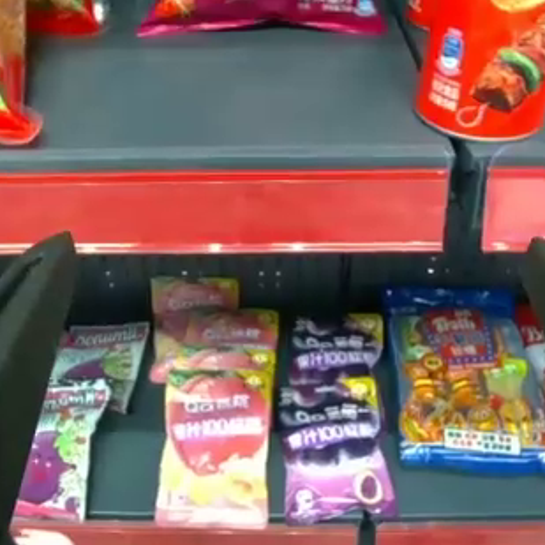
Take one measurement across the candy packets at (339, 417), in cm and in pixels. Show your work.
True size ≈ 11.1 cm
Edges: (277, 422), (379, 414)
Size in pixels = √((379 - 277)² + (422 - 414)²) = 102 px
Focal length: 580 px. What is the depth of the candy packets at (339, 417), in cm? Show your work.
Distance from the camera = focal length · true size / size in pixels = 580 · 11.1 / 102 = 63.1 cm
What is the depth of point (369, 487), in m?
0.567
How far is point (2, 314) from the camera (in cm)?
9.8
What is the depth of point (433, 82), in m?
0.284
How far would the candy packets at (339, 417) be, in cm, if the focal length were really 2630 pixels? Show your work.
Distance from the camera = focal length · true size / size in pixels = 2630 · 11.1 / 102 = 286.2 cm
